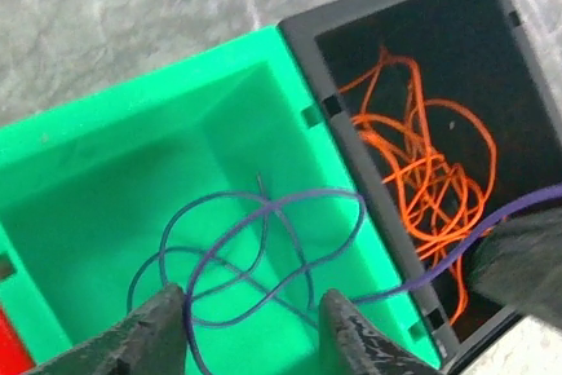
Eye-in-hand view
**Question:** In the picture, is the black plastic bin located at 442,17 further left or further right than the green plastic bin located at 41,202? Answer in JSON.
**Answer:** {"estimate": "right"}

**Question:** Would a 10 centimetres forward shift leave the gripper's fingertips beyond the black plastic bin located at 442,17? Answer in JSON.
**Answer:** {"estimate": false}

